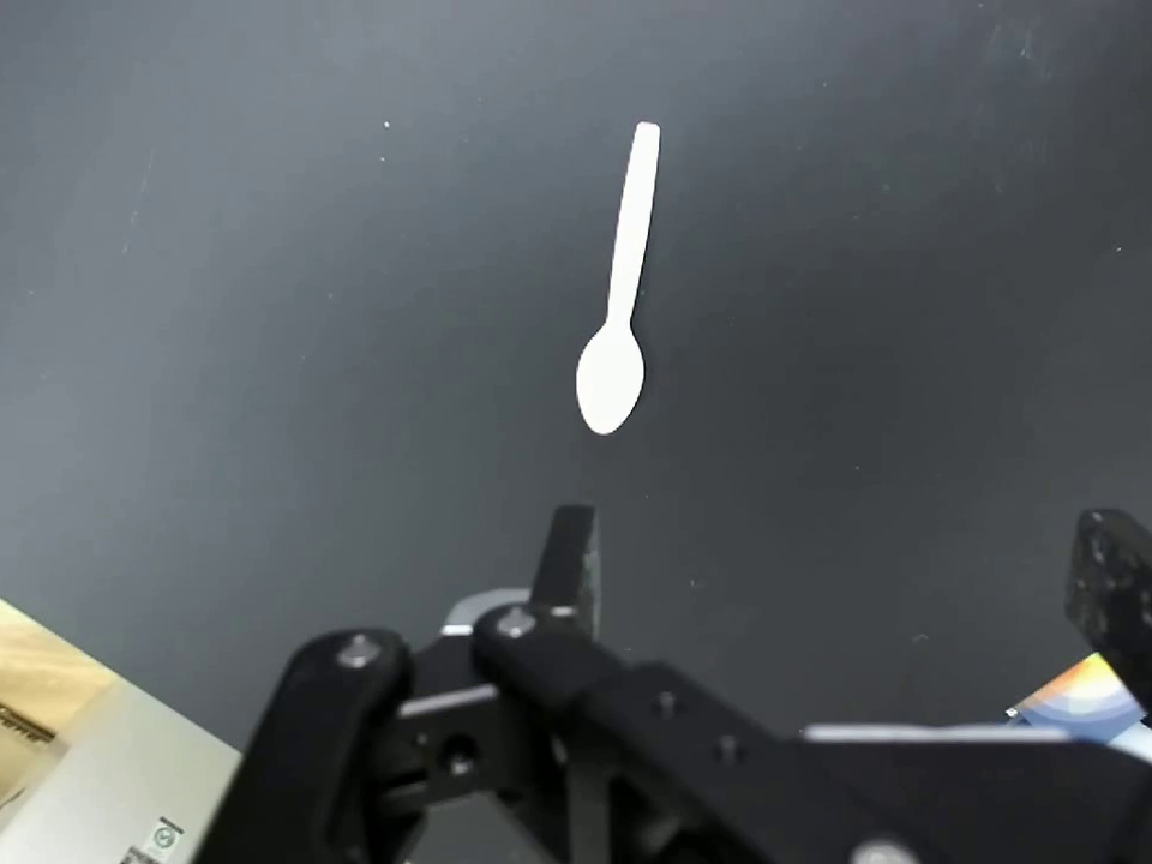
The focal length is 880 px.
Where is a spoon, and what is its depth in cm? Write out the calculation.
Position in the image: (611, 377)
Endpoints: (596, 432), (656, 185)
Apparent size = sqrt((656 - 596)^2 + (432 - 185)^2) = 254 px
True size ≈ 12.6 cm
Distance from the camera = focal length * true size / apparent size = 880 * 12.6 / 254 = 43.7 cm
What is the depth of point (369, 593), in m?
0.49
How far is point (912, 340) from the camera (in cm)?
43.4
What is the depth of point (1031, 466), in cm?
46.4
